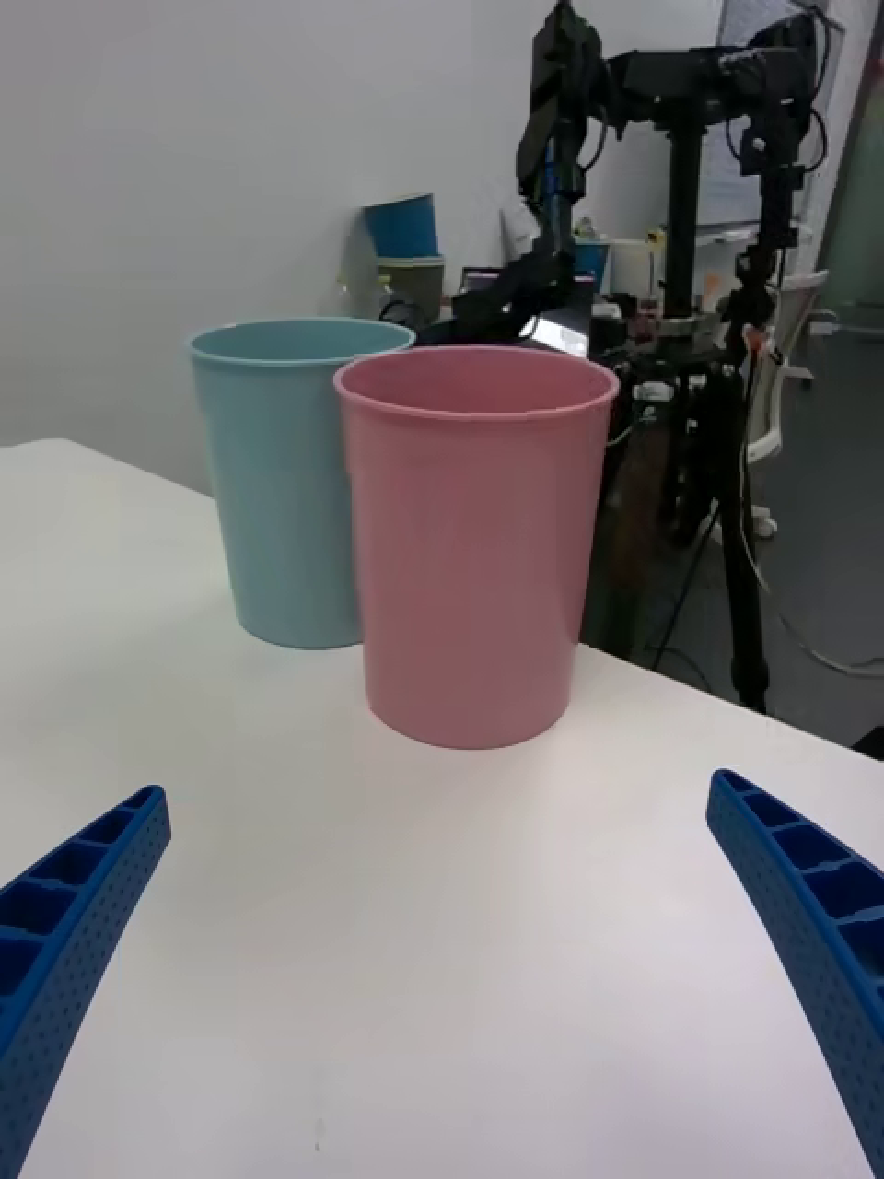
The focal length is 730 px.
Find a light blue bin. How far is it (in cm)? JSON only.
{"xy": [277, 481], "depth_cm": 49.4}
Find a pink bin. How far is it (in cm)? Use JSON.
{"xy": [476, 555], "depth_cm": 39.4}
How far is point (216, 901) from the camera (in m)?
0.369
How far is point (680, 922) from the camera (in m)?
0.359
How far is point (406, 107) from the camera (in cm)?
197.8
